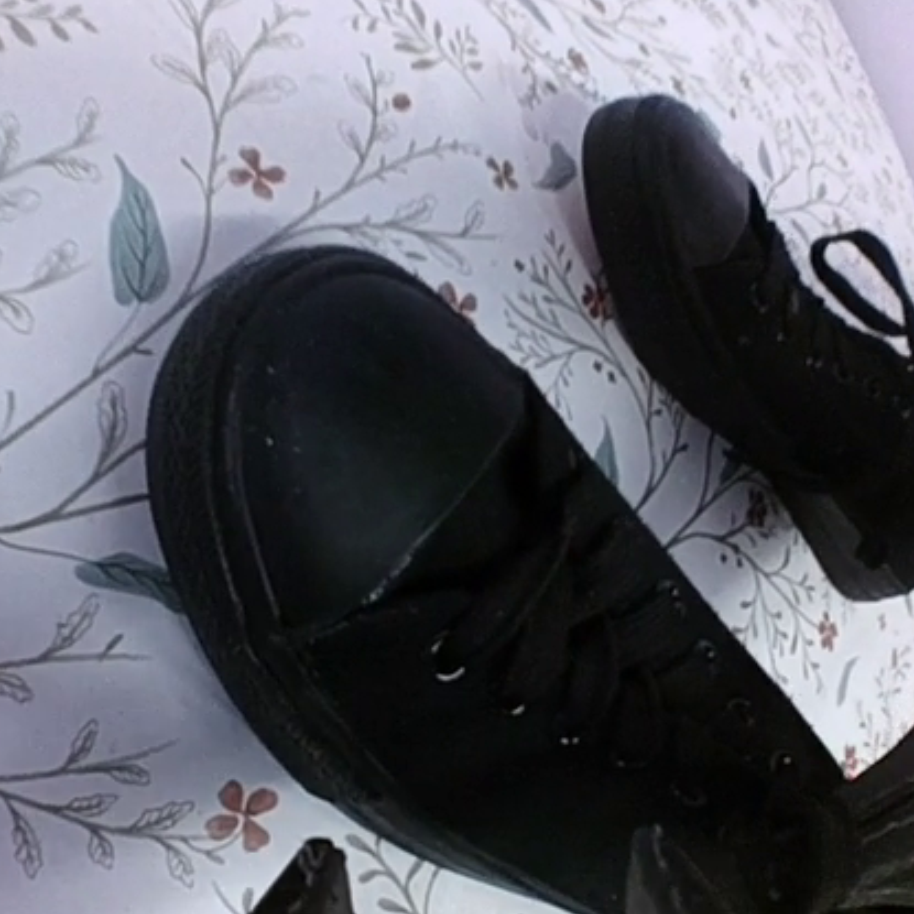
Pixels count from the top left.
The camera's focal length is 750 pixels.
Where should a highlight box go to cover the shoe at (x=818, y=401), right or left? right
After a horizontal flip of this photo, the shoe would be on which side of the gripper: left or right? left
